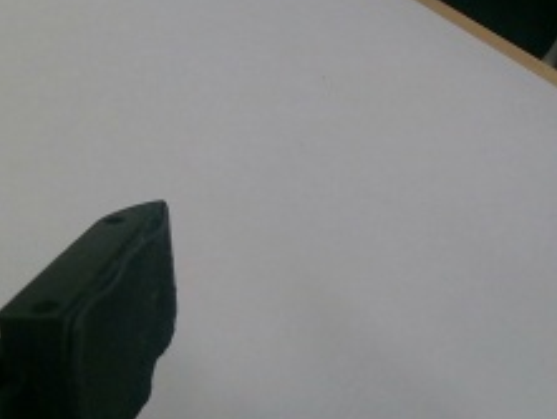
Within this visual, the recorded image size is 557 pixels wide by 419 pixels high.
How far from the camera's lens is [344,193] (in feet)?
0.79

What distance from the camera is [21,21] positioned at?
10.49 inches

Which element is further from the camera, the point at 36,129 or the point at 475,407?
the point at 36,129

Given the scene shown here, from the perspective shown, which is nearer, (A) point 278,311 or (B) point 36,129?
(A) point 278,311

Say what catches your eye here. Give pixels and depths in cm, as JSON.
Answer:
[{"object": "white table", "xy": [301, 122], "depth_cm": 27.2}]

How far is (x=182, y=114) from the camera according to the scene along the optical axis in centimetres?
25.0

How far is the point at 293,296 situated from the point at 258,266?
0.056ft

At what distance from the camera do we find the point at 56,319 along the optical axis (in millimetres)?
64

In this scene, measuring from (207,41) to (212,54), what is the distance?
0.01m

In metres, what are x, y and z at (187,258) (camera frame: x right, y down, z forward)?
(-0.031, 0.017, 0.193)

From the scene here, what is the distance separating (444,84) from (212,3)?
6.13 inches

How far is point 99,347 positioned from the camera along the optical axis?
7.1cm

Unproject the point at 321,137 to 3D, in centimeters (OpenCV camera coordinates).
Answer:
(2.1, -3.5, 26.7)

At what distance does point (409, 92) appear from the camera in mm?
328

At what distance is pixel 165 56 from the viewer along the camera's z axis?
0.916 feet

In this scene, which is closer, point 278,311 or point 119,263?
point 119,263

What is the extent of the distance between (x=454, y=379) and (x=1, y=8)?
26.0cm

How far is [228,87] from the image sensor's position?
27.5 centimetres
